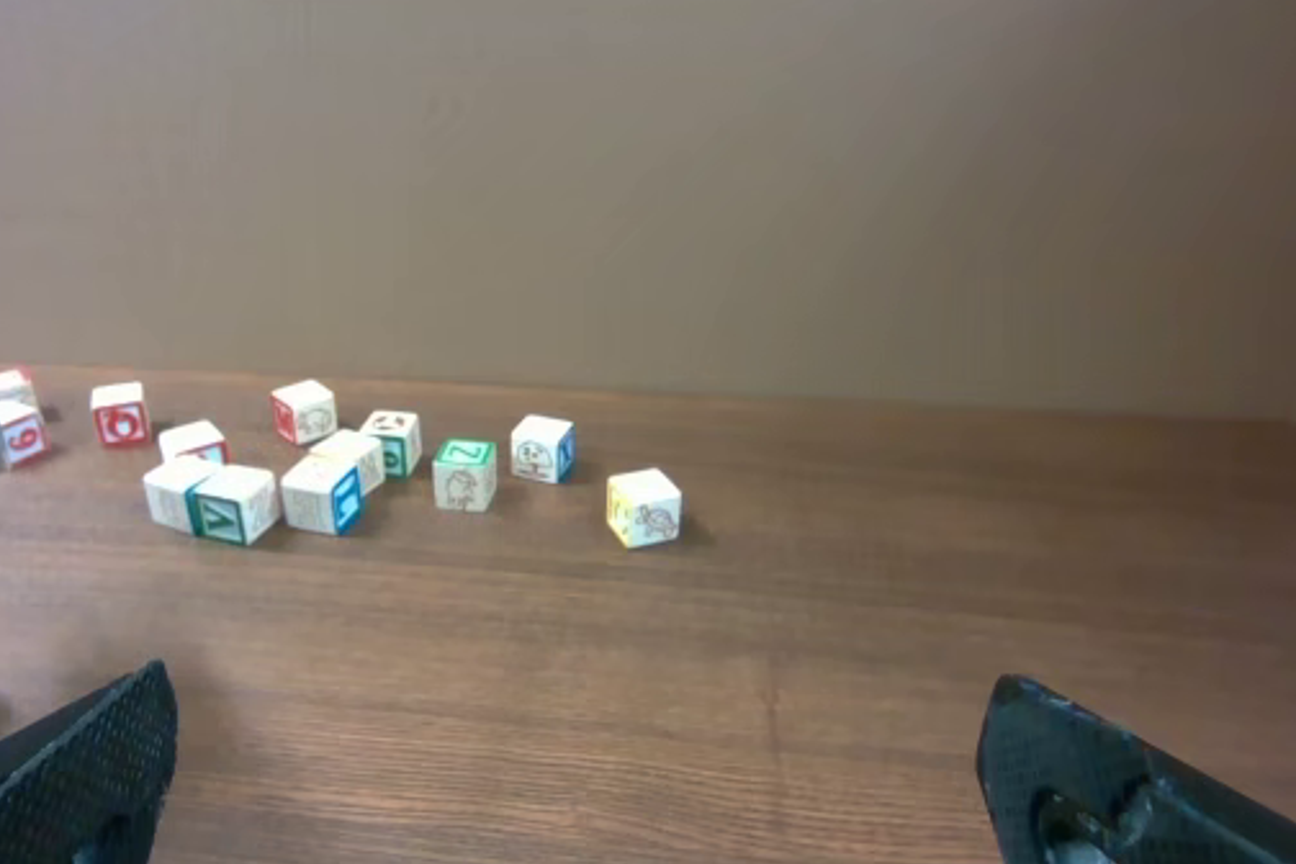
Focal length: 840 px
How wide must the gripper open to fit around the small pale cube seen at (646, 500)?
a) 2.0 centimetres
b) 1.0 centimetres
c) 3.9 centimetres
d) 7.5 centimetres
c
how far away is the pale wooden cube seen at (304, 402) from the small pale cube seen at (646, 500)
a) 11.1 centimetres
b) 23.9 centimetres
b
